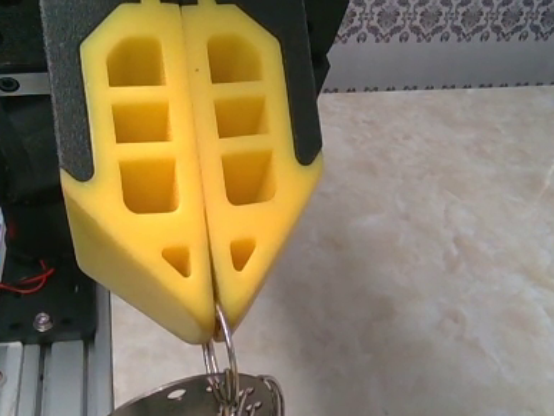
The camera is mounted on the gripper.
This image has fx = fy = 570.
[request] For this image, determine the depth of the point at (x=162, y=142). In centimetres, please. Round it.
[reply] approximately 11 cm
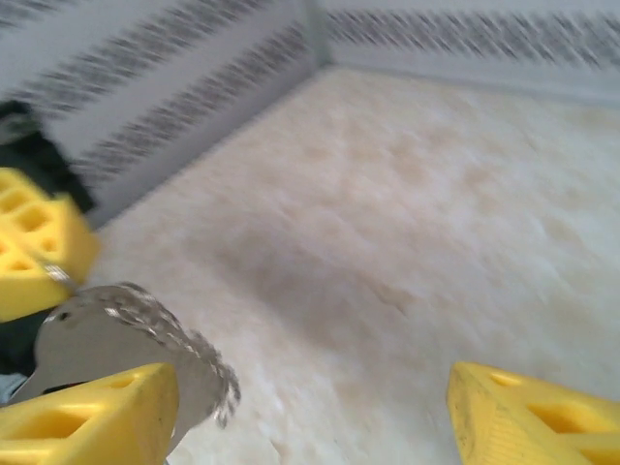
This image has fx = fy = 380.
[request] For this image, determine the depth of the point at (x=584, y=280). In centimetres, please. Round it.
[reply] approximately 37 cm
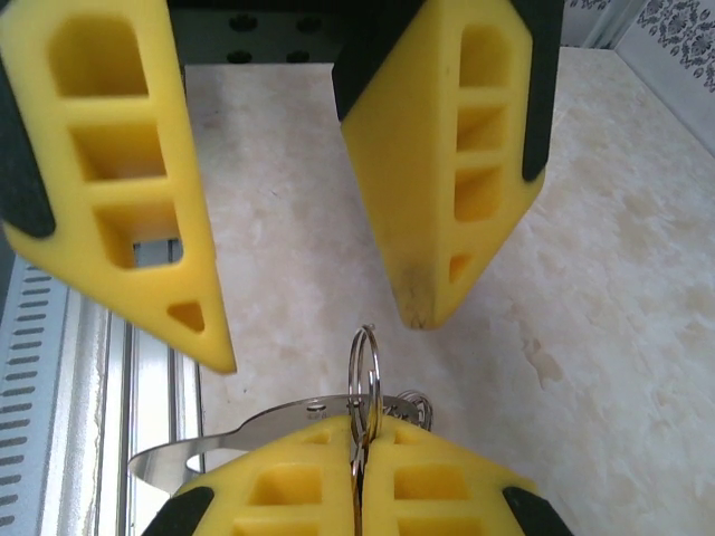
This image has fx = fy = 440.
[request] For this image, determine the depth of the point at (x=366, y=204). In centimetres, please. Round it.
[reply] approximately 11 cm
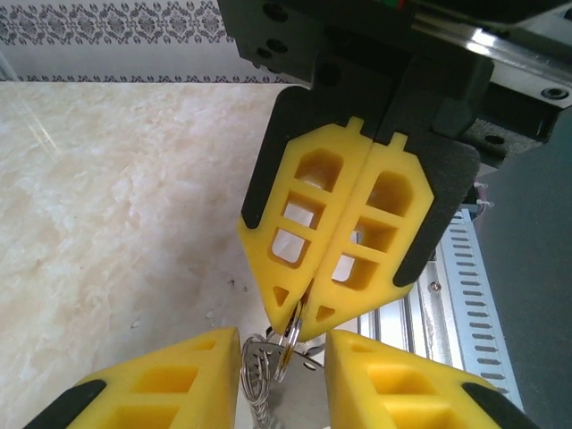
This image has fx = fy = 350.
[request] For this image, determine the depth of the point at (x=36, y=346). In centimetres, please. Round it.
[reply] approximately 34 cm
